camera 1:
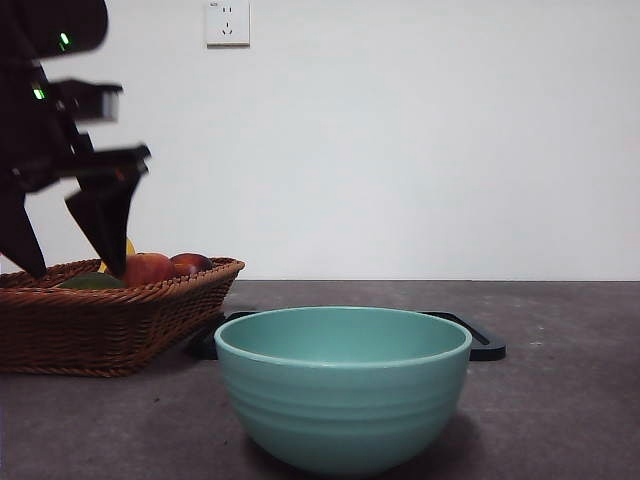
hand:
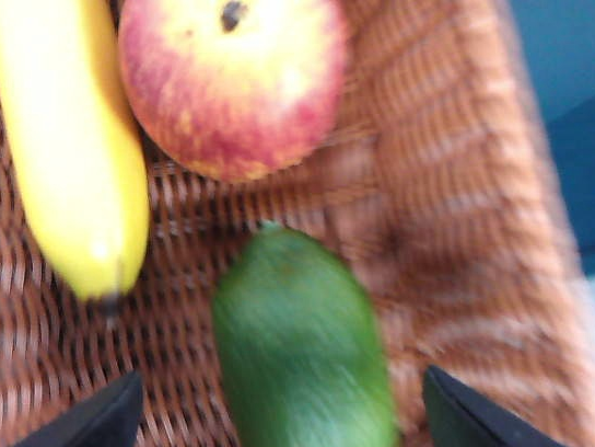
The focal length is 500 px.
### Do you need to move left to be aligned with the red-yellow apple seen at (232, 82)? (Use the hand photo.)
Yes.

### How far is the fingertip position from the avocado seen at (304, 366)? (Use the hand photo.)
1.3 centimetres.

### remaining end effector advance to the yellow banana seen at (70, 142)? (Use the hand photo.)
5.0 centimetres.

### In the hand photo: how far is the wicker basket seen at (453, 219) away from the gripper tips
8.3 centimetres.

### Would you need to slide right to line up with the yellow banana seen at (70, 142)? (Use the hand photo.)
No.

